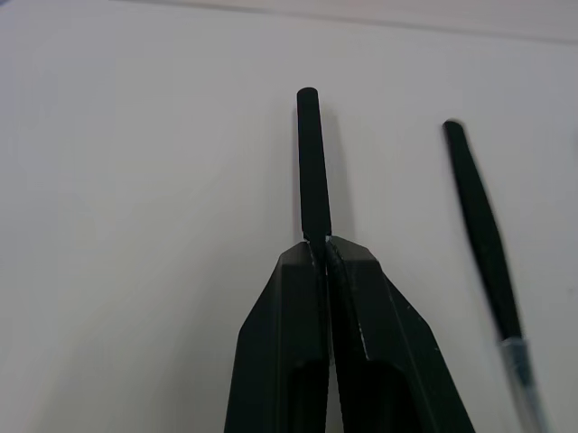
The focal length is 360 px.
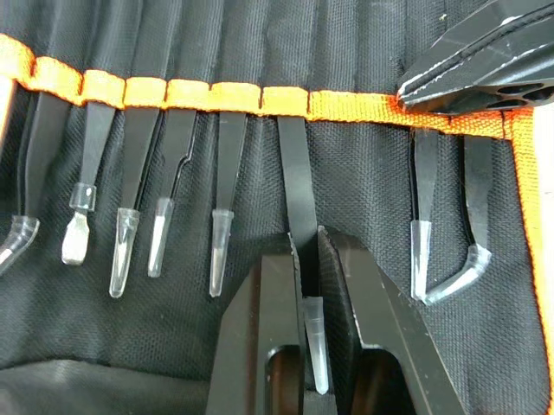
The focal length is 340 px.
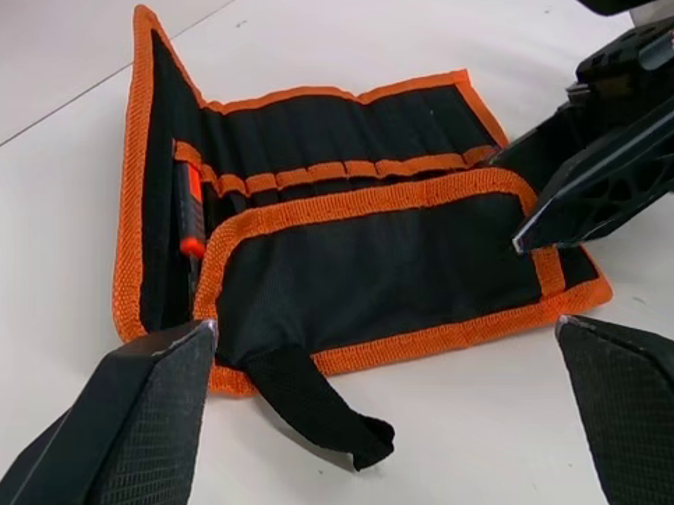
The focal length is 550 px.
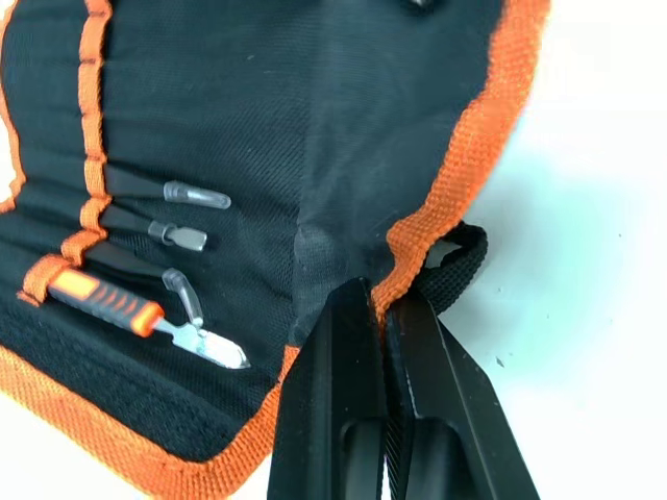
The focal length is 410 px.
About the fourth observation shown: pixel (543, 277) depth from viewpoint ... 8.6 centimetres
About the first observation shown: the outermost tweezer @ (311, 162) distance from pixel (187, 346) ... 6.9 centimetres
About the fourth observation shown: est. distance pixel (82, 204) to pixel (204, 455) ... 10.1 centimetres
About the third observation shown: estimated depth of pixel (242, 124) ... 26.1 centimetres
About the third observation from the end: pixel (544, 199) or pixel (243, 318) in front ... pixel (243, 318)
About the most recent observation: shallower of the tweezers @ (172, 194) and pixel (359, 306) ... pixel (359, 306)
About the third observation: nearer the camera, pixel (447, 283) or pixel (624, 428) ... pixel (624, 428)
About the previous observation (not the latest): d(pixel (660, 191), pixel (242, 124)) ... 17.6 centimetres
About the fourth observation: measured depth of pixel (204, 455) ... 9.8 centimetres
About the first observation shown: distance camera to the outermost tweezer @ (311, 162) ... 12.2 centimetres
